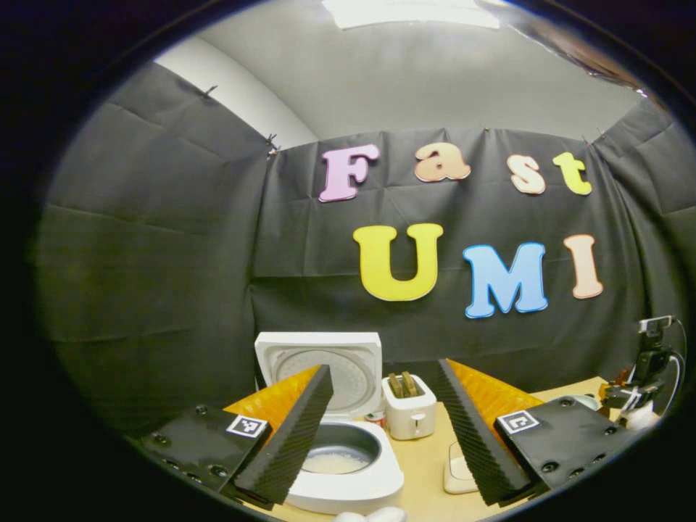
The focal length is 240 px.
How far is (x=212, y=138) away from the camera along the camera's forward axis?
817 millimetres

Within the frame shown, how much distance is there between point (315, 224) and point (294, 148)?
2.044ft

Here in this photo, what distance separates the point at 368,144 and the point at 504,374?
4.599ft

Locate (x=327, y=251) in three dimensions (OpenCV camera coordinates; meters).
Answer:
(-0.092, -0.045, 1.018)

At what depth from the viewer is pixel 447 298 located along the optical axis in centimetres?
82.8

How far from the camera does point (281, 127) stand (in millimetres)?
1954

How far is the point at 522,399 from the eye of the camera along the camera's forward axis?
0.069 meters

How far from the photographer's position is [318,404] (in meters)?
0.116

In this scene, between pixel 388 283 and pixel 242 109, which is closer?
pixel 388 283

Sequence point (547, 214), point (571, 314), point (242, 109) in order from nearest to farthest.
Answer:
point (571, 314), point (547, 214), point (242, 109)

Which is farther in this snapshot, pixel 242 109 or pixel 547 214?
pixel 242 109

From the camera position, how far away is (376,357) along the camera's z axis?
430mm

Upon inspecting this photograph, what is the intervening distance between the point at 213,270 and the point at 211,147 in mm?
642

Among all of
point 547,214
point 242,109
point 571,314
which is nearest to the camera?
point 571,314

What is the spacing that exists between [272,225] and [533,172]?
1.323 meters

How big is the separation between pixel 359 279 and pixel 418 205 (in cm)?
44.0

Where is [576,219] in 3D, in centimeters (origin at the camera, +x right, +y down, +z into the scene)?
(101.9, -22.5, 65.0)

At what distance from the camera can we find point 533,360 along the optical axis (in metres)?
0.643

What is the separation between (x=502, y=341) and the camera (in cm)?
71.9

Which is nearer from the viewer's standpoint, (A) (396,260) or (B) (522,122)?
(A) (396,260)

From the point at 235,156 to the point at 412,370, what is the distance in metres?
1.398

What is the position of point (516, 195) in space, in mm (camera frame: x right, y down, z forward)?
(726, -335, 780)

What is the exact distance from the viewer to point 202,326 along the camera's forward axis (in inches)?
30.64
